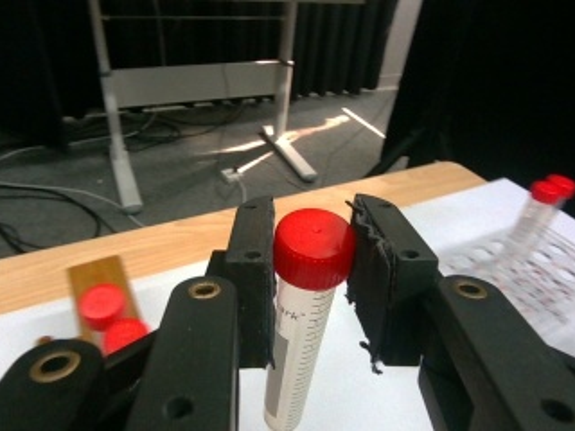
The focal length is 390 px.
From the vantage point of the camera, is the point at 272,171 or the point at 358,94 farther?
the point at 358,94

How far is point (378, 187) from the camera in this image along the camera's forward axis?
1.911 ft

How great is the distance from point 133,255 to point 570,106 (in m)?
1.121

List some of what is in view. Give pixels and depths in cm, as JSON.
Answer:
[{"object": "red-capped tube", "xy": [304, 315], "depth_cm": 9.8}]

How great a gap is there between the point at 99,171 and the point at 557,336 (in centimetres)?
164.4

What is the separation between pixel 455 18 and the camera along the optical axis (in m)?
1.272

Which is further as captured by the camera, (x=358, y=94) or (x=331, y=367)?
(x=358, y=94)

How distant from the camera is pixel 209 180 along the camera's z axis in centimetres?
161.7

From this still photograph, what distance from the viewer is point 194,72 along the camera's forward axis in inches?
62.54

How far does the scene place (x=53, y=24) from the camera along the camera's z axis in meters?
1.653

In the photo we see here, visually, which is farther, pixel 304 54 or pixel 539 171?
pixel 304 54

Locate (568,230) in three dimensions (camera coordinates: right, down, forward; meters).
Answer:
(0.358, 0.020, 0.504)

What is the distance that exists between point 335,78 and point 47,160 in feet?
5.530

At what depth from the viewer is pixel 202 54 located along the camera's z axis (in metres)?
1.935

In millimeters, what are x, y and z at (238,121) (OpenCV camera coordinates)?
(-266, -505, 2086)

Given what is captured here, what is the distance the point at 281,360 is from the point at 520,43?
52.15 inches

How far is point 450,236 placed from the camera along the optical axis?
472 millimetres

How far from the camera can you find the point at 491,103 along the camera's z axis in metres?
1.271
